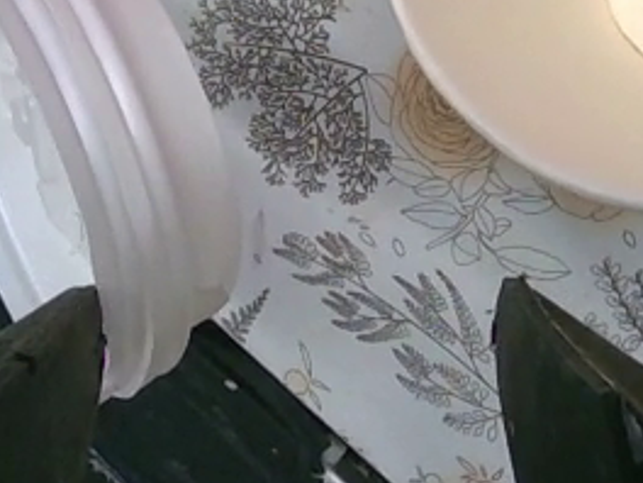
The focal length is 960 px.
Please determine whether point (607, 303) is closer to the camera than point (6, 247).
no
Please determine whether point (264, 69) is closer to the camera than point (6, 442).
no
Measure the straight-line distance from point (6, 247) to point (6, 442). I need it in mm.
119
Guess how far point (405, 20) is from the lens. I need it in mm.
151
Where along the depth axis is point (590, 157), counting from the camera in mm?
144
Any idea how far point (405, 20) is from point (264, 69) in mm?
146
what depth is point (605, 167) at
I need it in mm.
143
